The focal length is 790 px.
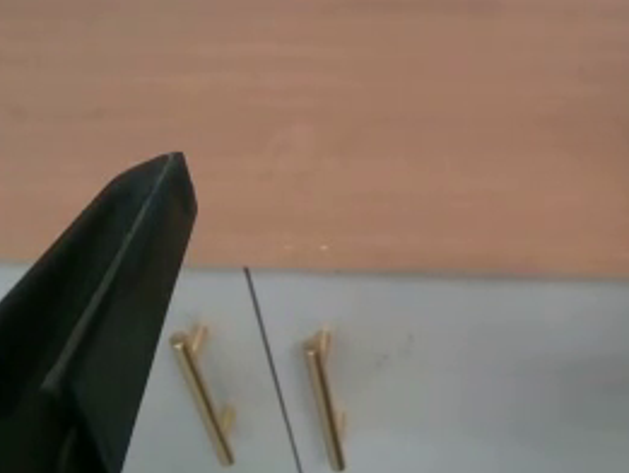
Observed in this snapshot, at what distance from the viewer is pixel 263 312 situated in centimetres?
46.0

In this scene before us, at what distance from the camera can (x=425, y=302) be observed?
43.2 cm

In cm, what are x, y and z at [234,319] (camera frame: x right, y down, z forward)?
(-4.4, 4.8, 46.8)

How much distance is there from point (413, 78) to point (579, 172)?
0.136m

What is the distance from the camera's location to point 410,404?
1.733 ft

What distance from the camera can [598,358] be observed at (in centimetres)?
46.0

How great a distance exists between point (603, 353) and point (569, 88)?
0.171m

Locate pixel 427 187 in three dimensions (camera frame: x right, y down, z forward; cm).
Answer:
(6.4, -2.8, 43.8)

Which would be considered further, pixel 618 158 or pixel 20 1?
pixel 20 1

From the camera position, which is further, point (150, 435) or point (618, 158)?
point (150, 435)

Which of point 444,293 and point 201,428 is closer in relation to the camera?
point 444,293

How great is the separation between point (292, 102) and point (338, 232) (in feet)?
0.402

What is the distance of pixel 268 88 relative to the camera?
0.523 m

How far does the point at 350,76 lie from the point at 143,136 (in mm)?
137

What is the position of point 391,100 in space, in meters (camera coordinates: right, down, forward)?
(0.050, -0.087, 0.499)

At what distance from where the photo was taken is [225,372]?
1.702 ft

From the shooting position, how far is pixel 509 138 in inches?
18.12

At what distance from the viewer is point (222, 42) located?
1.861ft

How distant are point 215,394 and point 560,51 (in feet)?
1.080

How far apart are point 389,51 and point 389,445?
0.281 meters

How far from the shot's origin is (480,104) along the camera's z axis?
1.596ft
